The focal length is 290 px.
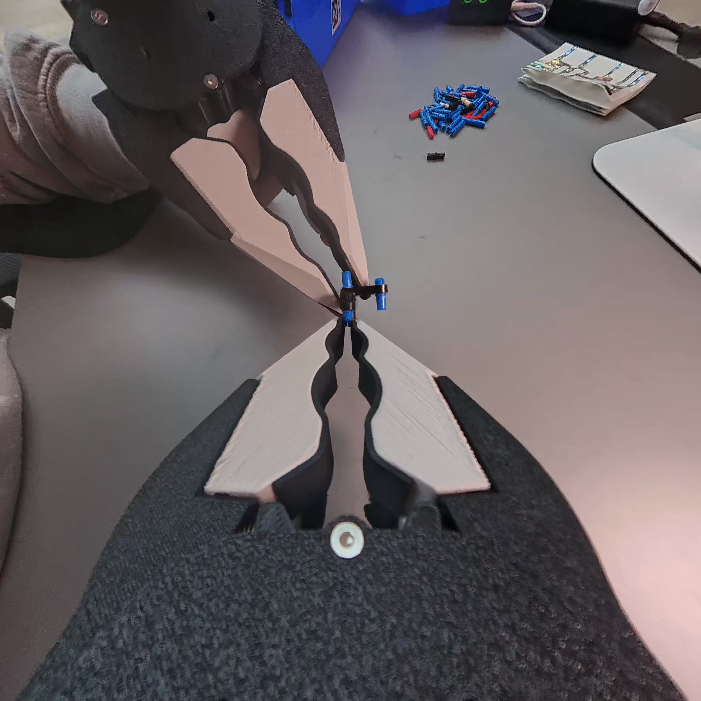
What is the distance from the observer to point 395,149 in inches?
11.25

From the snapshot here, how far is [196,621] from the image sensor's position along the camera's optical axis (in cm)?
4.3

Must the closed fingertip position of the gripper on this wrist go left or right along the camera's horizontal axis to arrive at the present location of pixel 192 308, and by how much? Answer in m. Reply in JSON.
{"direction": "left", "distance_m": 0.118}

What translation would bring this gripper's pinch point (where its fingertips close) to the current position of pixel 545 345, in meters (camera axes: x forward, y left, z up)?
(0.040, -0.128, -0.011)

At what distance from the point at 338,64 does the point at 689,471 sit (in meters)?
0.502

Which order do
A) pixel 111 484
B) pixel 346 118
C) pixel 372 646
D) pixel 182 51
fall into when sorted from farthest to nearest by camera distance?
1. pixel 346 118
2. pixel 111 484
3. pixel 182 51
4. pixel 372 646

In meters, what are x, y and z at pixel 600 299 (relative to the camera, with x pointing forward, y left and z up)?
(0.204, -0.173, 0.036)

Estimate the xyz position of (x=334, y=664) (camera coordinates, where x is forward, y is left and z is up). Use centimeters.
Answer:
(3.9, 0.2, -4.2)

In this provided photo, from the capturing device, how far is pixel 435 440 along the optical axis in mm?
75

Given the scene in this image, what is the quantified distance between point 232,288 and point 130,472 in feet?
0.445

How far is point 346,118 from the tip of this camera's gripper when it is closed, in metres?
0.282

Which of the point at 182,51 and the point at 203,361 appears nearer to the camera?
the point at 182,51

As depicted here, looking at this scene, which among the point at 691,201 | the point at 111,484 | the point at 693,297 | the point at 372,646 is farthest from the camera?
the point at 691,201

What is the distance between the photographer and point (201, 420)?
18.3 centimetres

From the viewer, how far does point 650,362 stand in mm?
183

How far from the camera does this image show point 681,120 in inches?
11.02

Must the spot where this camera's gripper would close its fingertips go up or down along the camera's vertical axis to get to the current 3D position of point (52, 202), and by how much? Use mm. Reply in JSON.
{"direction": "up", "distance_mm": 112}

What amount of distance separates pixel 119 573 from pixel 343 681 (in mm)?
41

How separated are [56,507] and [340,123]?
0.388 meters

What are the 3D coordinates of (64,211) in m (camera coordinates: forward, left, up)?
(0.247, 0.240, 0.116)

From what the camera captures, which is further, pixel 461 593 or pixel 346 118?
pixel 346 118

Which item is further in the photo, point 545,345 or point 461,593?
point 545,345

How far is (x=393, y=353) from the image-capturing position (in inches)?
4.25

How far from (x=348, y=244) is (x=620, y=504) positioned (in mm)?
193

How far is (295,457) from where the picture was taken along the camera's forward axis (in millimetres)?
70

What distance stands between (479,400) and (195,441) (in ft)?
0.518

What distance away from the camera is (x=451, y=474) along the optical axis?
6.7cm
